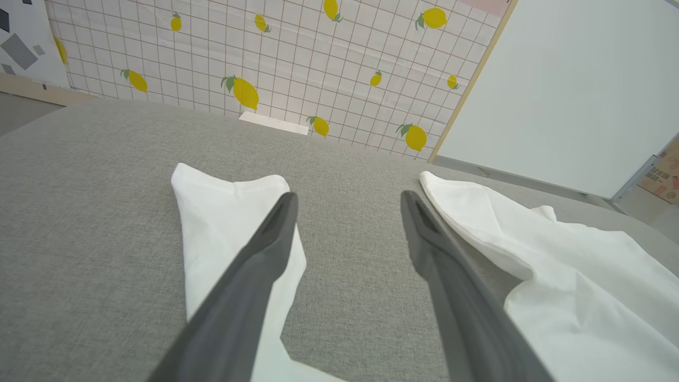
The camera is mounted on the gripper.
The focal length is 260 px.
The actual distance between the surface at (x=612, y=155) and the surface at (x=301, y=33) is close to 58.8 inches.
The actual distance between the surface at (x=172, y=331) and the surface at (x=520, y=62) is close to 47.5 inches.
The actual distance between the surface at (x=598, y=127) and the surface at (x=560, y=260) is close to 48.8 inches.
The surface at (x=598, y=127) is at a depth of 42.2 inches.
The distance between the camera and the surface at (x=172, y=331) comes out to 5.5 inches.
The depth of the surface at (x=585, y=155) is 45.5 inches.
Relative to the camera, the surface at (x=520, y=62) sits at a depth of 36.4 inches.
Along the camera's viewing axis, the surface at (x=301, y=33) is 28.4 inches out.
